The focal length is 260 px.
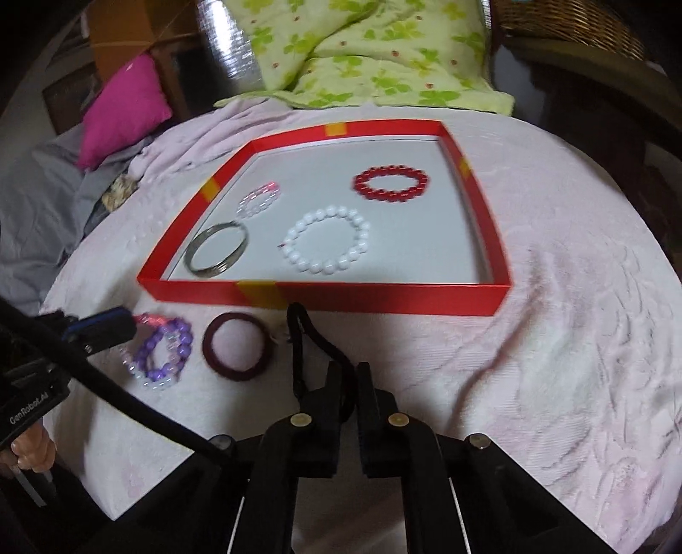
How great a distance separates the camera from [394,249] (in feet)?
0.578

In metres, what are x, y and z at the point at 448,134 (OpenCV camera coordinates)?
(0.116, -0.188, 0.236)

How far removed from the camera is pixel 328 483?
10.3 centimetres

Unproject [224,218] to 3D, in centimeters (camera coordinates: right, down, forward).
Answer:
(-12.2, -8.3, 23.6)

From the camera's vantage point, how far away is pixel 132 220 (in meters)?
0.326

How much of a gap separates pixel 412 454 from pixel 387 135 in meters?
0.344

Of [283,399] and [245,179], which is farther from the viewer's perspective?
[245,179]

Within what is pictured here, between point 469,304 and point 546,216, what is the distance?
161 mm

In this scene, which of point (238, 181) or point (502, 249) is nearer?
point (502, 249)

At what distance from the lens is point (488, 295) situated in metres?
0.125

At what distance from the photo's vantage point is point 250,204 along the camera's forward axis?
0.785ft

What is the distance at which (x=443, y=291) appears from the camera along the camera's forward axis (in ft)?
0.416

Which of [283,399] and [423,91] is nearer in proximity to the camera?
[283,399]

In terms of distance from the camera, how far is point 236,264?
0.631ft

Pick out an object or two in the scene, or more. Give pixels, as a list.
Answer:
- black hair tie [299, 341]
- dark red band [238, 345]

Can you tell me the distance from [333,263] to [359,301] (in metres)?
0.039

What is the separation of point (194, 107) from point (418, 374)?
1.125 metres

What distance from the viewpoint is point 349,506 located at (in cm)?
9.5
